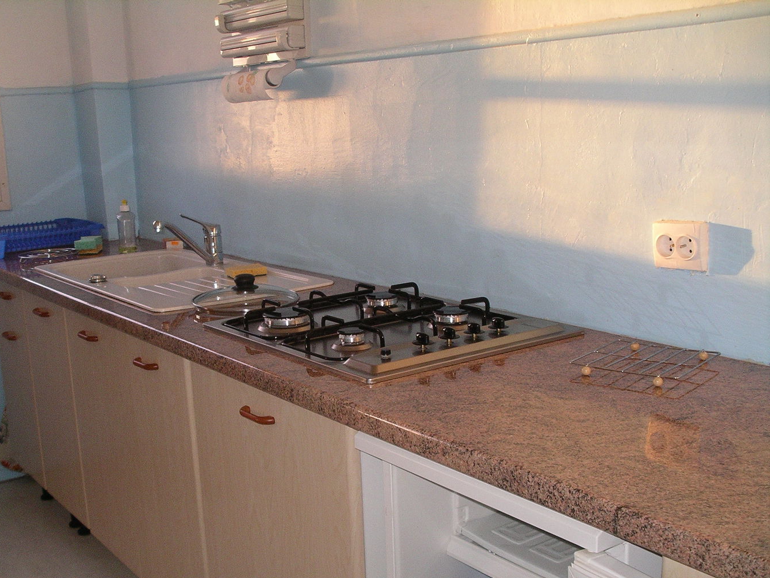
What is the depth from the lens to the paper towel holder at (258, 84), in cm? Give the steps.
Opposite edges: (221, 82), (295, 69)
True size across the line of sight ≈ 20.8 cm
Size in the image = √((295 - 221)² + (82 - 69)²) = 75 px
Focal length ≈ 980 px
Distance from the camera = focal length × true size / size in the image = 980 × 20.8 / 75 = 271.8 cm
